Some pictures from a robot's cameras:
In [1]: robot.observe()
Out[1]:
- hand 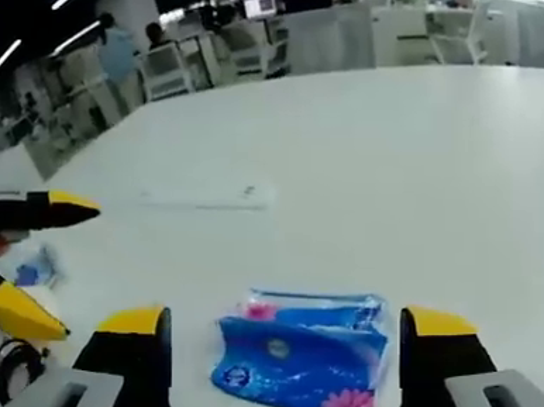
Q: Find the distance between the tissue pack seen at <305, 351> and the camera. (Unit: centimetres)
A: The depth of the tissue pack seen at <305, 351> is 21.3 cm.
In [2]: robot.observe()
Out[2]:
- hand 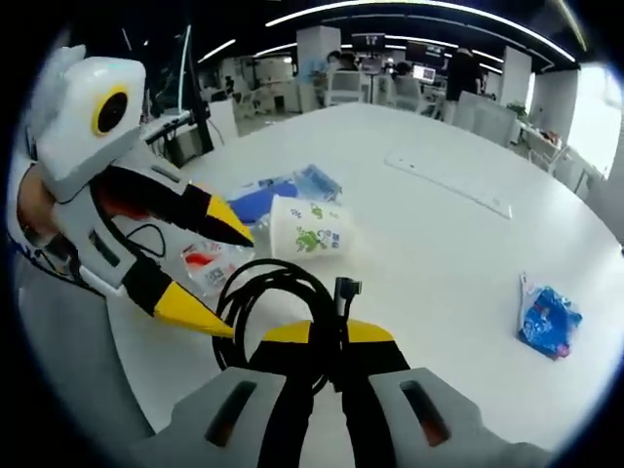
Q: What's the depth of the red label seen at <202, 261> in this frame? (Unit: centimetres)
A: In camera coordinates, the red label seen at <202, 261> has a depth of 17.2 cm.
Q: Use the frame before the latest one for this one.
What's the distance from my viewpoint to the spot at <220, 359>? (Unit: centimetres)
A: Measured from the camera, the spot at <220, 359> is 22.6 cm away.
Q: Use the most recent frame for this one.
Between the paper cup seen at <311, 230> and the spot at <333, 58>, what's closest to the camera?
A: Checking the paper cup seen at <311, 230> against the spot at <333, 58>, the one with less depth is the paper cup seen at <311, 230>.
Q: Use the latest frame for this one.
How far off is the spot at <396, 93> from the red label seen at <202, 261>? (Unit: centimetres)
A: The real-world distance between the red label seen at <202, 261> and the spot at <396, 93> is approximately 298.2 cm.
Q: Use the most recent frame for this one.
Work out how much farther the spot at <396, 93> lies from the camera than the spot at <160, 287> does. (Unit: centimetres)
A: The additional distance from the camera to the spot at <396, 93>, beyond the spot at <160, 287>, is 215.2 cm.
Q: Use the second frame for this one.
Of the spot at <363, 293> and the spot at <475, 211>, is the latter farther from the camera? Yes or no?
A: Yes.
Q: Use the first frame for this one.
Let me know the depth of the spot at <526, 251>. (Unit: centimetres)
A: Seen from the camera, the spot at <526, 251> lies at a depth of 22.3 cm.
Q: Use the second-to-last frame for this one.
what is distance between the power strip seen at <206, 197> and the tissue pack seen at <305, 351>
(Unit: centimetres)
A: In the real scene, the power strip seen at <206, 197> and the tissue pack seen at <305, 351> are separated by 29.0 cm, point to point.
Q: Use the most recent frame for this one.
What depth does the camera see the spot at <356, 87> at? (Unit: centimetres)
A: Along the camera's viewing axis, the spot at <356, 87> is 230.9 cm out.
